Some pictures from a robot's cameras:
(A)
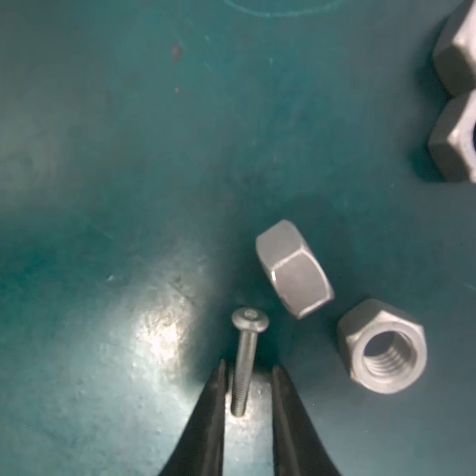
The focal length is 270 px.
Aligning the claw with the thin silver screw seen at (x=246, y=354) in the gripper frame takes 0.2 cm to the right and 1.3 cm up.
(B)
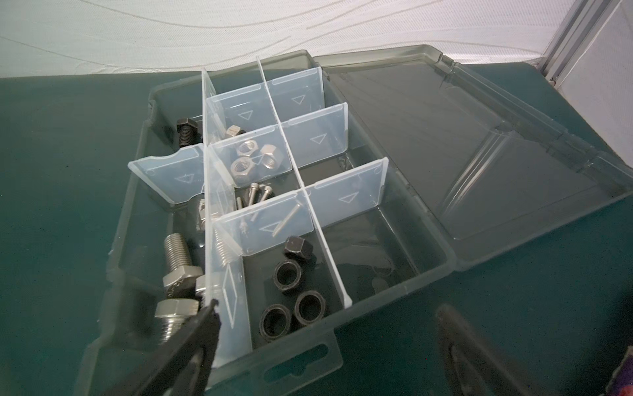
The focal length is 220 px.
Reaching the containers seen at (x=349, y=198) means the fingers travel 2.3 cm to the right, 0.2 cm up and 9.5 cm forward.
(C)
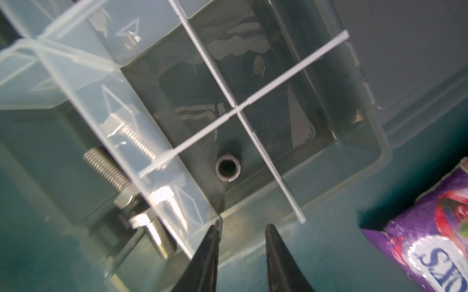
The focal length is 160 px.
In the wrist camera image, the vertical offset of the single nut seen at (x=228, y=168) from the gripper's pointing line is 0.6 cm up.
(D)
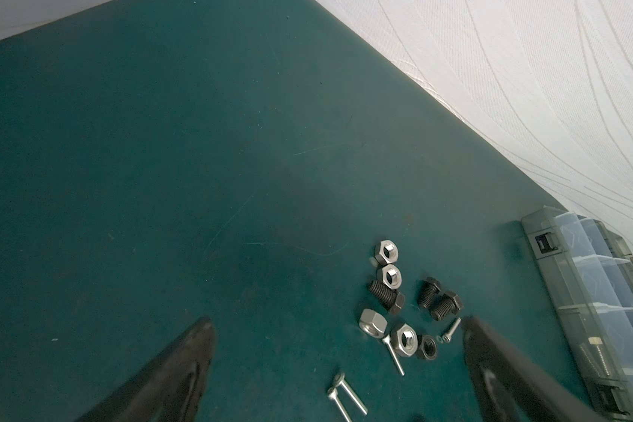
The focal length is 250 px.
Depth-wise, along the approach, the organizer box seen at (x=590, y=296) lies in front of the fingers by 18.7 cm.
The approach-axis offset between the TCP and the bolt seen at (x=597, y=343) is 15.0 cm.
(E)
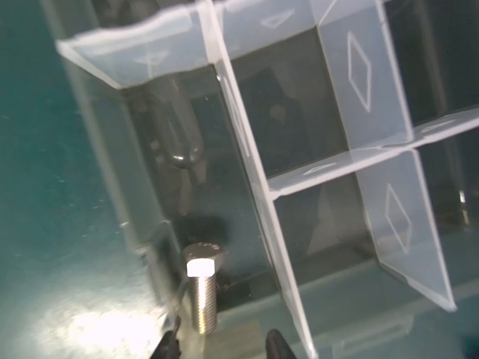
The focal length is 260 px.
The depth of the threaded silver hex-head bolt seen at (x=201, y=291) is 15.3 cm.
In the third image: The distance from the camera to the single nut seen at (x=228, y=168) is 13.8 cm.
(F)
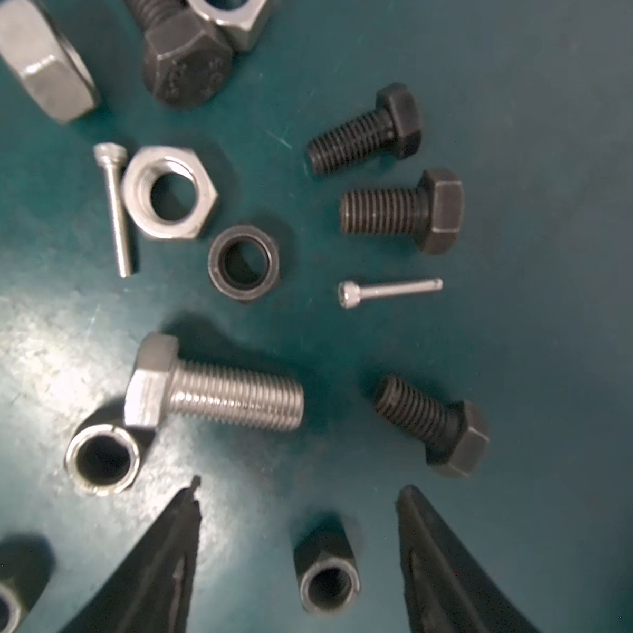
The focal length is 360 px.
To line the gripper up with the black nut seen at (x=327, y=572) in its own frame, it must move 4.6 cm down.
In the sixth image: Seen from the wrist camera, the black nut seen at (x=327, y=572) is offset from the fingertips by 1.3 cm to the right.
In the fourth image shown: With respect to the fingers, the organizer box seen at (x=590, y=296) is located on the right.
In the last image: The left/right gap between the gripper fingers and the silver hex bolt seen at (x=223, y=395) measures 1.9 cm to the left.
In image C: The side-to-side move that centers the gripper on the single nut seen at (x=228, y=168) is 0.8 cm to the left.
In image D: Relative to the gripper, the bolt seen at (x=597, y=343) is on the right.
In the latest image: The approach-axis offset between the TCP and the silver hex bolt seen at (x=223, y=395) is 1.9 cm.
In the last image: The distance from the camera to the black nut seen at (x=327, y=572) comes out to 12.3 cm.
